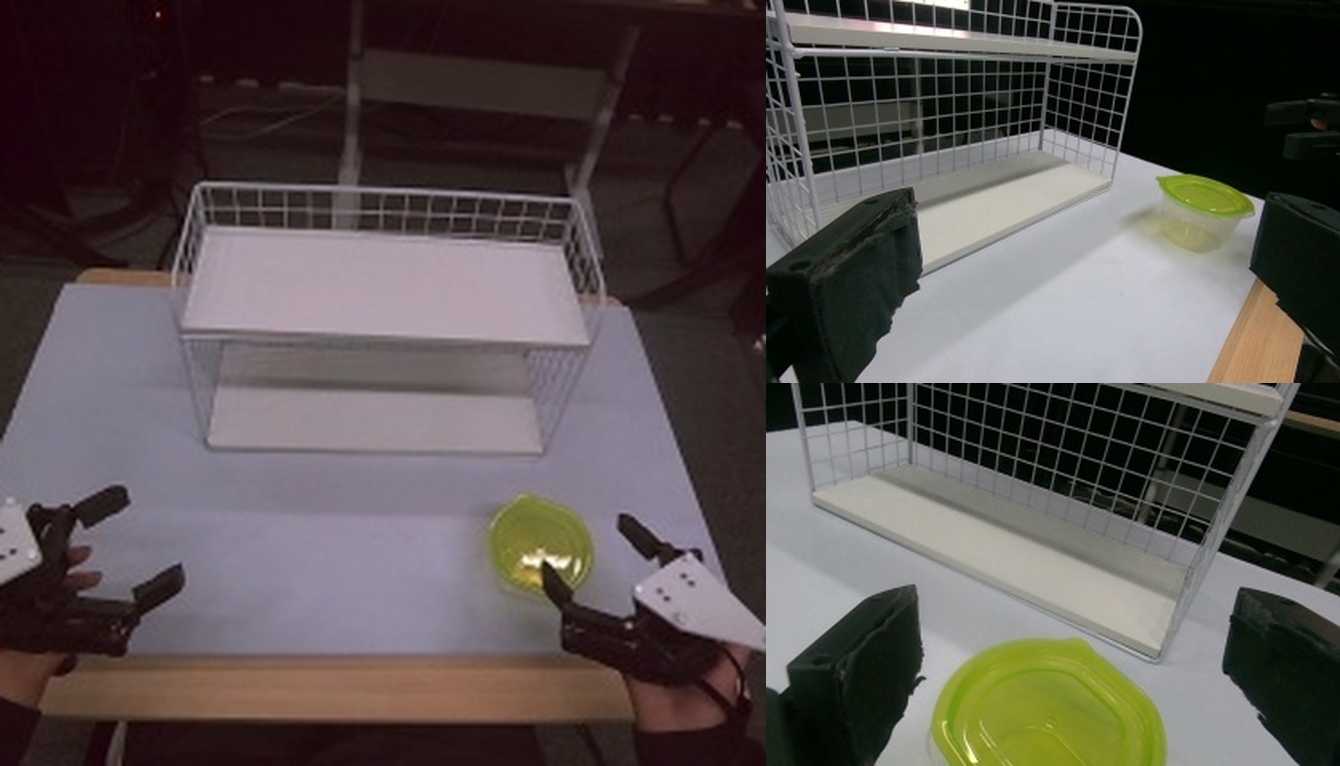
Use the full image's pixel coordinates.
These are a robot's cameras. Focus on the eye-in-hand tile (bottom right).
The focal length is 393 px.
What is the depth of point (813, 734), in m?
0.065
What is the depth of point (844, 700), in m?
0.063
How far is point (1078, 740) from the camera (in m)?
0.179
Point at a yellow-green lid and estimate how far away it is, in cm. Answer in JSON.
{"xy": [1049, 725], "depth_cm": 18.4}
